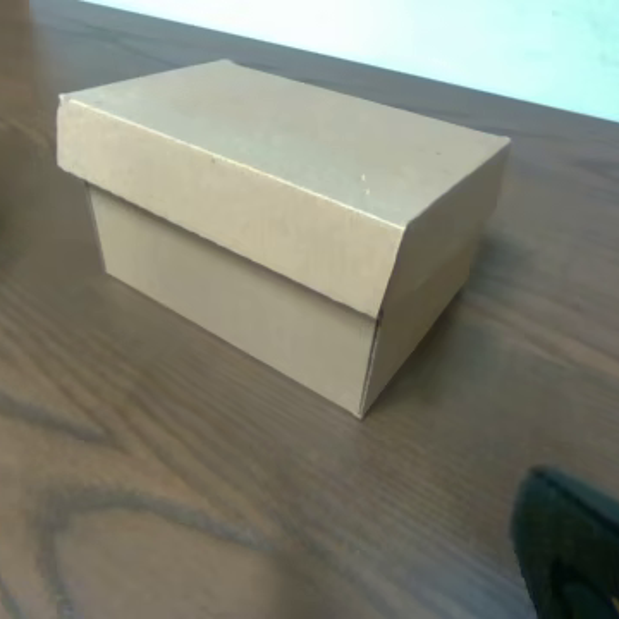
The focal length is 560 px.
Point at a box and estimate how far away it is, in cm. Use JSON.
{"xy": [293, 200], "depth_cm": 22.3}
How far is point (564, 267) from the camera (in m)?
0.368
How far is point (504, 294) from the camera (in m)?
0.350
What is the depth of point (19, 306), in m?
0.345
